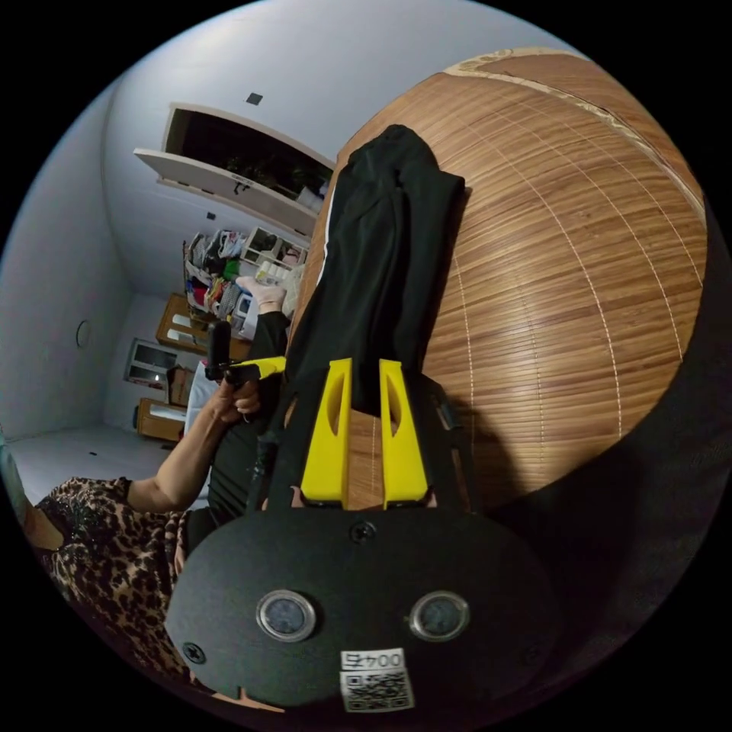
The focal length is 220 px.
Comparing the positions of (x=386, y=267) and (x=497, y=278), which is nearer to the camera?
(x=497, y=278)

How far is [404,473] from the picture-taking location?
2.59 inches

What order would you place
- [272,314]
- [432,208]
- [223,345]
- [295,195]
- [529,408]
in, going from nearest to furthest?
[529,408] < [432,208] < [223,345] < [272,314] < [295,195]

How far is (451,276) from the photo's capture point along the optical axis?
8.35 inches

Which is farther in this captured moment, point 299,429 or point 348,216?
point 348,216

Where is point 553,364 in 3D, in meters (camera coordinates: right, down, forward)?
(0.140, -0.005, 0.127)

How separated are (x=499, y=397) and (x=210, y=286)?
2864mm

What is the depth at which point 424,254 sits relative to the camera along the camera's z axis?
8.33 inches

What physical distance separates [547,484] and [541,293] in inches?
5.96

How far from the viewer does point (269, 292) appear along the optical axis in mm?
790

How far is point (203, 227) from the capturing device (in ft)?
5.999

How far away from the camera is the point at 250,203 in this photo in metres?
1.610

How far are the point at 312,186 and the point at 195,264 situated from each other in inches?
76.02

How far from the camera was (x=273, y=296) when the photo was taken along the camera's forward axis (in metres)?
0.788

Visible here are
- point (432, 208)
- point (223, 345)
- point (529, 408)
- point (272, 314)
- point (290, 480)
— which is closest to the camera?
point (290, 480)

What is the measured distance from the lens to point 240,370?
0.321 m

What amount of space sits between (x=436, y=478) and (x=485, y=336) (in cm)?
15.3

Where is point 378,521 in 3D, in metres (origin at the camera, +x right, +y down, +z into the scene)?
(0.002, 0.039, 0.048)

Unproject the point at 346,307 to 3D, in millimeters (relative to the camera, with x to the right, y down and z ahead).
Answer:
(-32, -89, 289)

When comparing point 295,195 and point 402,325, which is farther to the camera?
point 295,195

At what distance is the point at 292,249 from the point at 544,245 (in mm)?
2702

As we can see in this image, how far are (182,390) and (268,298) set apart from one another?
149.79 inches

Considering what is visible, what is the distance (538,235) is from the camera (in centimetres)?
13.9
